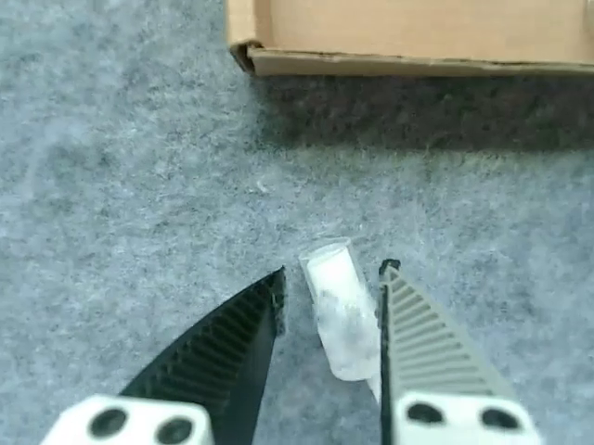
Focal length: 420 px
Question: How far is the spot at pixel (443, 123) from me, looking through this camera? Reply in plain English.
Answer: From where the picture was taken, the spot at pixel (443, 123) is about 13.2 centimeters away.

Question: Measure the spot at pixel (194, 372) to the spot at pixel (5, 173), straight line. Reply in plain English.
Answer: As the crow flies, the spot at pixel (194, 372) to the spot at pixel (5, 173) is 9.4 centimeters.

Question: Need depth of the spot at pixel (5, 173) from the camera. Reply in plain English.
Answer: Relative to the camera, the spot at pixel (5, 173) sits at a depth of 13.2 centimeters.

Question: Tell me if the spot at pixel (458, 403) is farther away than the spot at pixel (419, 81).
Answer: no

